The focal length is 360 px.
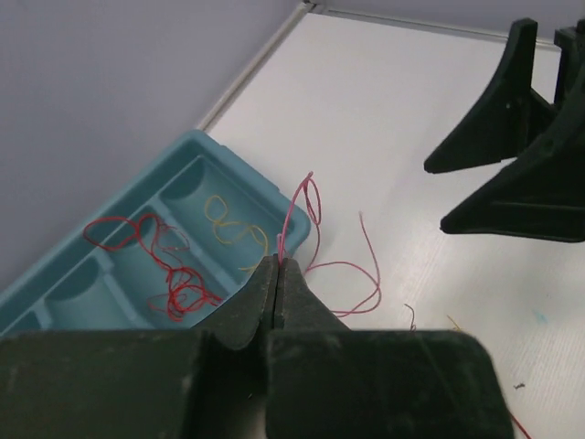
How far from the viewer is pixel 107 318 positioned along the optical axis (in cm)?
55.6

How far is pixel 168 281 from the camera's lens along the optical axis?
1.866 feet

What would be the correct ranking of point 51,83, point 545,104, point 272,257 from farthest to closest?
1. point 51,83
2. point 545,104
3. point 272,257

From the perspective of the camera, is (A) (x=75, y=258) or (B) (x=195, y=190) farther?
(B) (x=195, y=190)

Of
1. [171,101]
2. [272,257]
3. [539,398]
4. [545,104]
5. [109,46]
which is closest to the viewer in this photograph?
[272,257]

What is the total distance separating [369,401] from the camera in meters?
0.03

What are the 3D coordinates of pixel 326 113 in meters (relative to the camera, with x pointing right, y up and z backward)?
(0.059, 0.206, -0.664)

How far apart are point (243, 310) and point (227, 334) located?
0.02 m

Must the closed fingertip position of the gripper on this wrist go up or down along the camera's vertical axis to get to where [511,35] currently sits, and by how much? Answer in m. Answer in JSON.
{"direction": "up", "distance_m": 0.145}

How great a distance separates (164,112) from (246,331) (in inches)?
26.66

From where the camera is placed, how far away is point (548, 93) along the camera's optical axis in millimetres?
568

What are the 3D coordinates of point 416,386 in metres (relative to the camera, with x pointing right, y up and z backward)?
(0.011, -0.014, -0.031)

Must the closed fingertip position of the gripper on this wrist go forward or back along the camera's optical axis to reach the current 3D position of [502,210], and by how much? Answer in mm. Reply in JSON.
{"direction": "forward", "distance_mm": 69}

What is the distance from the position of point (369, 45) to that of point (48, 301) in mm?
746

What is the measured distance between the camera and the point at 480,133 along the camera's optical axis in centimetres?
27.5

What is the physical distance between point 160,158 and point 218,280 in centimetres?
23.5

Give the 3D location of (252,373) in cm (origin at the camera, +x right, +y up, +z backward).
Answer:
(-0.6, -2.3, -5.4)

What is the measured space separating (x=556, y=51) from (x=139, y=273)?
2.589ft

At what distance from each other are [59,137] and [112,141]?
0.281ft

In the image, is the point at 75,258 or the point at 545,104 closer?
the point at 545,104

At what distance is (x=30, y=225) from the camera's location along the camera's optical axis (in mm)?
549

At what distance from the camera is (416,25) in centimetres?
73.4

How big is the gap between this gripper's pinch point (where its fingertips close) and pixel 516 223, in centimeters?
16.2

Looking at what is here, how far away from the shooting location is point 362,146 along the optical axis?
0.61 meters

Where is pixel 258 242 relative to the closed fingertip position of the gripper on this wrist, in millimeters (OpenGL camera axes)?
(-52, -12, -413)

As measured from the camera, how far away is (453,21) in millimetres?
713

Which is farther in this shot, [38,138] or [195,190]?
[195,190]
